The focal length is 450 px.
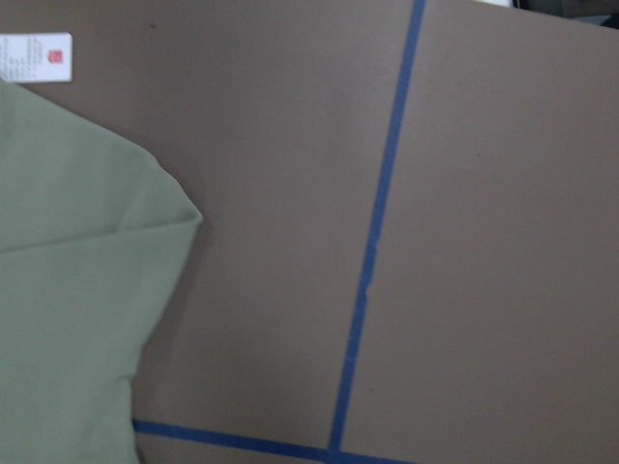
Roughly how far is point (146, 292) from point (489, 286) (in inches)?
10.90

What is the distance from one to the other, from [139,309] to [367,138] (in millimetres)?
228

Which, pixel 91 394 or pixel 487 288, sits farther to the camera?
pixel 487 288

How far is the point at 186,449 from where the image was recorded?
1.144ft

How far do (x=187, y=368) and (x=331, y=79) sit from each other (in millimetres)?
264

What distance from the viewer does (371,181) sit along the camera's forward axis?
372 millimetres

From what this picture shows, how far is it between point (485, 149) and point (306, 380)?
24.3 cm

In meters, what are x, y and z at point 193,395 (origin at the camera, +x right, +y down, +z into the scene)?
(-0.092, 0.130, 0.352)

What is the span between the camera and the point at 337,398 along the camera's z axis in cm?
35.8

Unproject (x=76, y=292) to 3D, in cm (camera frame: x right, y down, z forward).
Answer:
(-18.3, 4.8, 34.9)

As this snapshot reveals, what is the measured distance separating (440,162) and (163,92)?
9.33 inches

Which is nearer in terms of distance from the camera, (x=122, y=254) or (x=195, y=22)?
(x=122, y=254)

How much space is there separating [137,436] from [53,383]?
0.251 ft

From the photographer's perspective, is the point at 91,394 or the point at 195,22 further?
the point at 195,22

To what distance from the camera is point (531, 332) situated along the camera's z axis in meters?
0.370

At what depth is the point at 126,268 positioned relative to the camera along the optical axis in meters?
0.350

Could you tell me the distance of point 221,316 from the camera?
35.8 cm

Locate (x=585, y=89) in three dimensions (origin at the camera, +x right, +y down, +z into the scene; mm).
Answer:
(239, -123, 387)

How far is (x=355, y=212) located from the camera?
0.369 meters

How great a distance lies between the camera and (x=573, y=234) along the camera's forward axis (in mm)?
377

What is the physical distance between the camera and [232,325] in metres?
0.358
